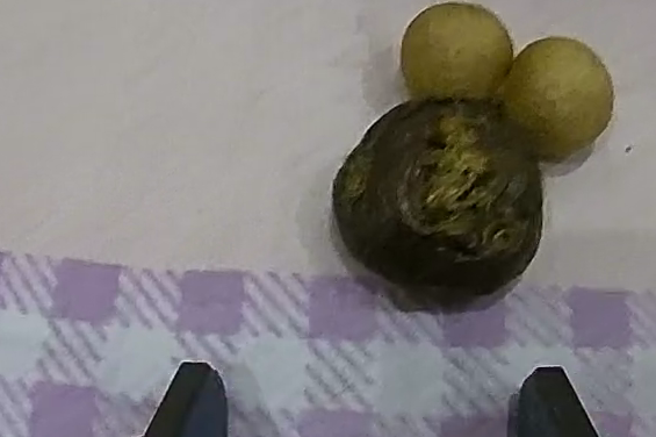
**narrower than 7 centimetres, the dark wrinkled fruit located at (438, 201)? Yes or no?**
Yes

